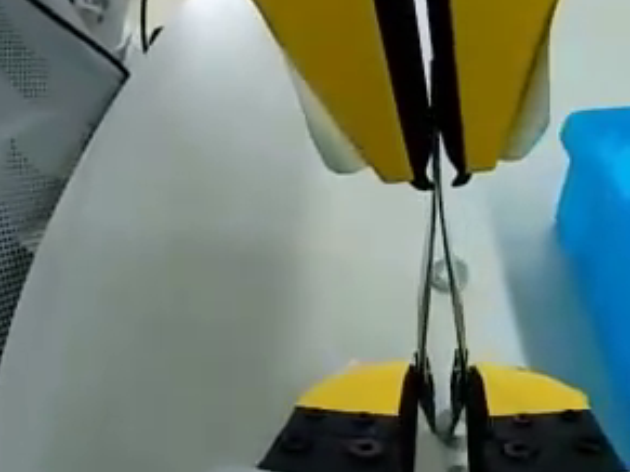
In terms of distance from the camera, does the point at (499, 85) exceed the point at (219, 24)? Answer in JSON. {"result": false}
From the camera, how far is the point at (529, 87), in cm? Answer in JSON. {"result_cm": 4.4}
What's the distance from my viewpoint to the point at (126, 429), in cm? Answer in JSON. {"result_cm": 15.5}
